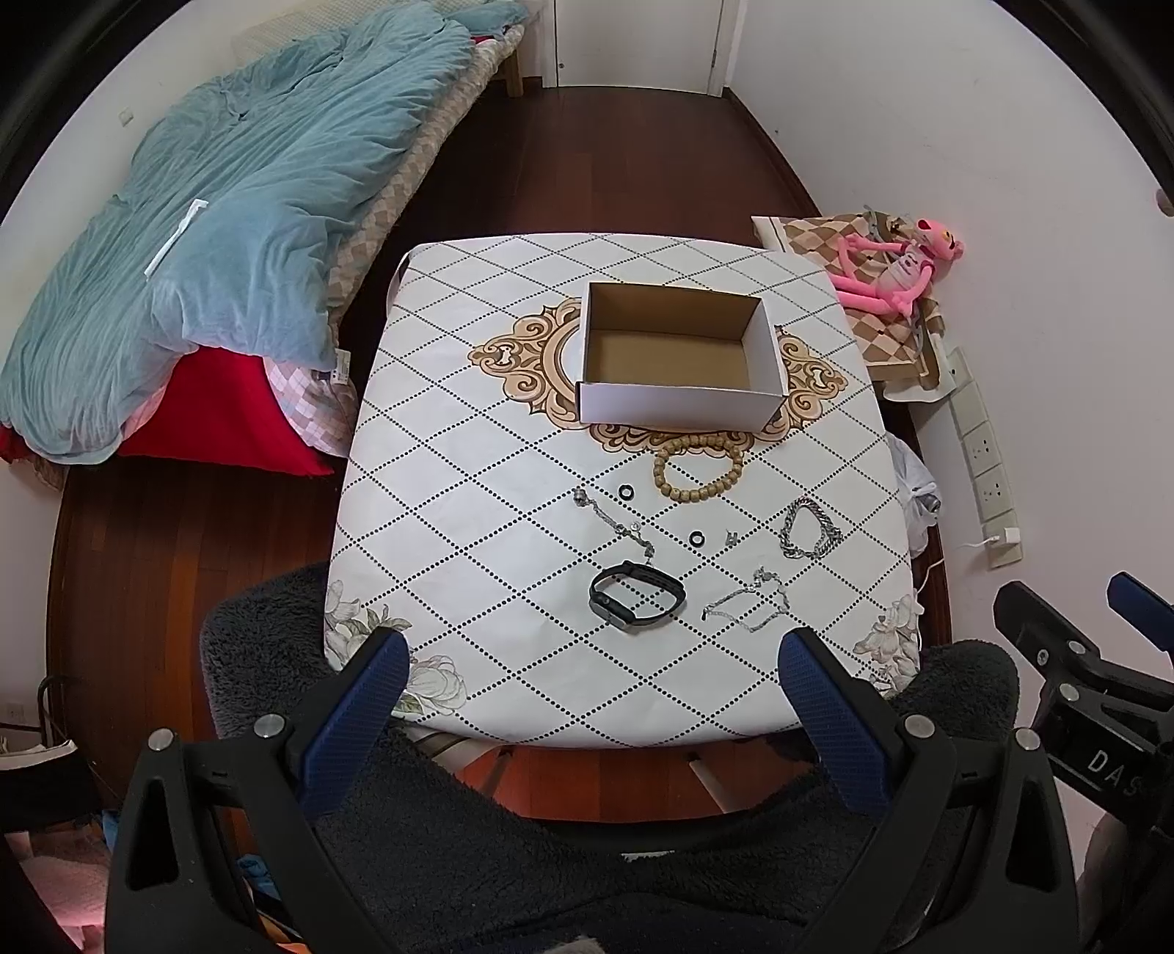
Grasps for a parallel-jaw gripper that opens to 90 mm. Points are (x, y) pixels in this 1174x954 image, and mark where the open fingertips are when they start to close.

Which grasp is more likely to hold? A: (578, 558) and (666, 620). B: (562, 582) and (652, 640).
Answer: B

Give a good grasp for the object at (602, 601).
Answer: [[599, 624], [621, 591]]

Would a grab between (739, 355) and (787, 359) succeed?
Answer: Yes

